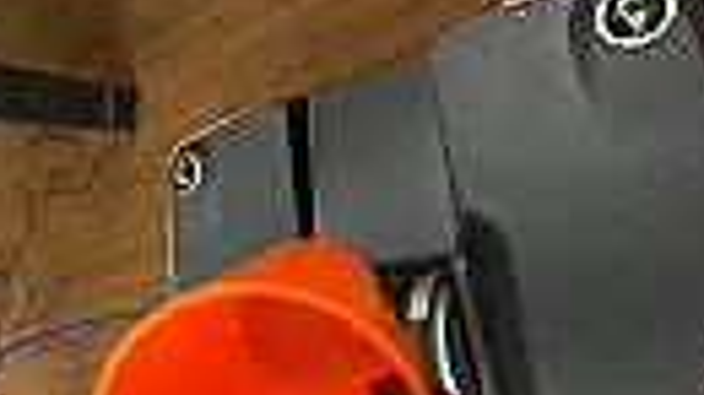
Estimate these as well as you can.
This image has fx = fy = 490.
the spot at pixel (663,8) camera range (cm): 39
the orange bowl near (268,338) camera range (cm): 17
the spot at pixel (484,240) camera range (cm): 45
